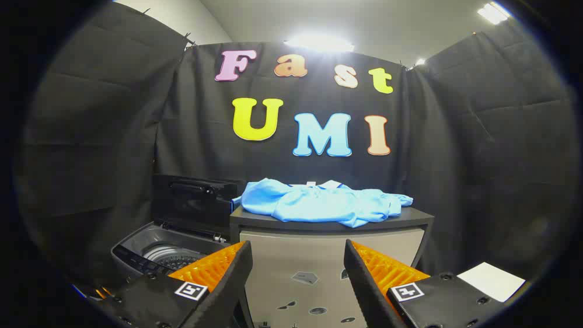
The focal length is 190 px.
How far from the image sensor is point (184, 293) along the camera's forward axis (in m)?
0.057

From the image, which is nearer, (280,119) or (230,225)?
(230,225)

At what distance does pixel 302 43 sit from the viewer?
1.222 m

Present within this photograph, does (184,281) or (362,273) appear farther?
(362,273)

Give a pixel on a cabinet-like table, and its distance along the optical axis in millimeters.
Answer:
[327,279], 310 millimeters

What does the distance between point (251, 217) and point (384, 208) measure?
0.754ft

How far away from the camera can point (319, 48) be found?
1.208 m

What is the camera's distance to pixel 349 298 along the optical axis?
1.039 ft

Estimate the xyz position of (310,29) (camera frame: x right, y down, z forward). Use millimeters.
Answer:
(212, -2059, 1921)

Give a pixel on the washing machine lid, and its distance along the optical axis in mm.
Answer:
(194,200), 599 mm

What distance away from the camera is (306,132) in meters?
1.165

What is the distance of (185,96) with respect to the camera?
1079 mm

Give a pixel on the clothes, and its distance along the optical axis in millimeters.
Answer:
[321, 201], 362 millimeters

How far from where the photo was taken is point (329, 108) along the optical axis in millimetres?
1173

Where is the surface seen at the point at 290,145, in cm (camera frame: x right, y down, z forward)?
(-0.8, -13.4, 117.0)

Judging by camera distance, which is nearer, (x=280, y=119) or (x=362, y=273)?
(x=362, y=273)

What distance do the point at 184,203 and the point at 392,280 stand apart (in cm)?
69.4

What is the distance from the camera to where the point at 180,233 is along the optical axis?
585 mm

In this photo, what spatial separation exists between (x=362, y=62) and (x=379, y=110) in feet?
1.570

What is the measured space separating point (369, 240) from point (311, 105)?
1.061 m

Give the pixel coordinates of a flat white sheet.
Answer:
[490, 280]
